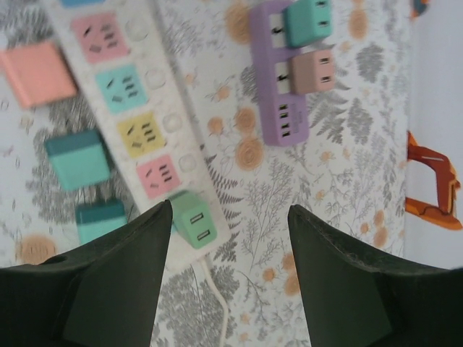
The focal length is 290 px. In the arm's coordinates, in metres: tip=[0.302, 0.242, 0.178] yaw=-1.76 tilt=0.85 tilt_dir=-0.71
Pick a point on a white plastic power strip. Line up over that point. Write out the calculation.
White plastic power strip: pixel (135, 19)
Where the gripper would land: (159, 171)
Offset right in the picture ≈ -0.016 m
Offset up in the picture ≈ 0.131 m
Picture right, in the arm's axes = (cos(yaw), sin(yaw)) = (cos(-1.76), sin(-1.76)) = (-0.188, -0.982)
Picture up, in the arm's axes = (-sin(yaw), cos(yaw)) = (0.982, -0.188)
Move = offset right · picture right + offset up · picture up = -0.016 · (-0.188, -0.982) + 0.131 · (0.982, -0.188) = (0.132, -0.009) m
Target = tip + move = (0.302, 0.242) + (0.132, -0.009) = (0.434, 0.233) m
Length of the move = √(0.132² + (-0.009)²) = 0.132 m
Lined up to begin with (within 0.02 m)? 0.132 ≥ 0.02, so no
